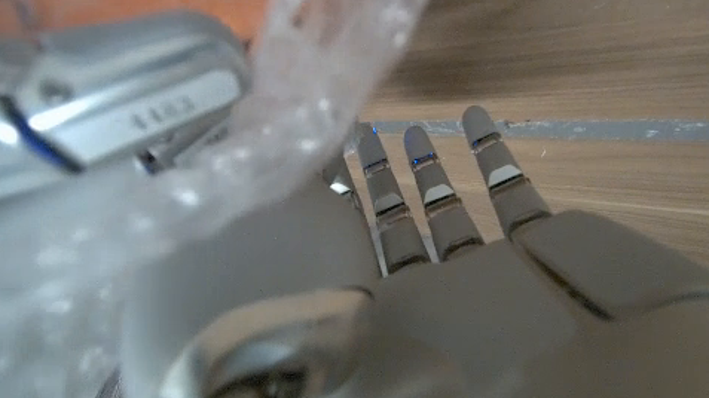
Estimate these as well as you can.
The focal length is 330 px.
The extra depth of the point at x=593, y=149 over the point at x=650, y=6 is 84 millimeters.
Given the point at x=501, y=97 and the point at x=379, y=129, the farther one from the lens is the point at x=379, y=129.
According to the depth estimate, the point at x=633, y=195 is 240 millimeters from the camera.
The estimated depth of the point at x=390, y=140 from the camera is 285 millimeters.
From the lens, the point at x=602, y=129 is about 194 millimeters away.
